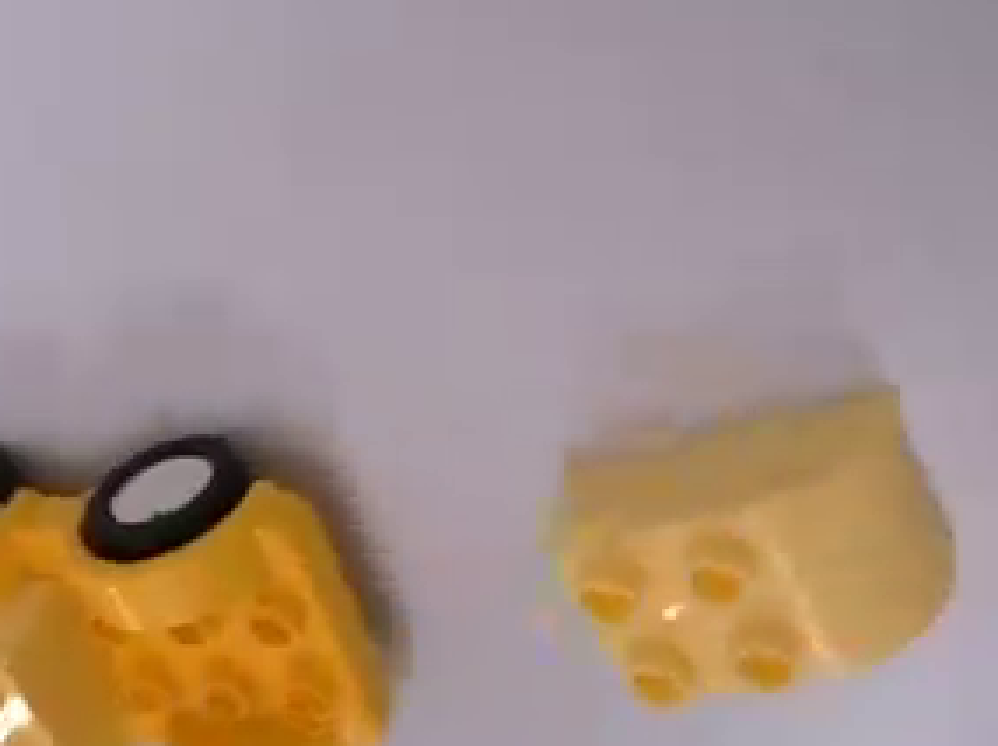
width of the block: 5.2 centimeters.
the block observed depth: 17.7 centimeters.
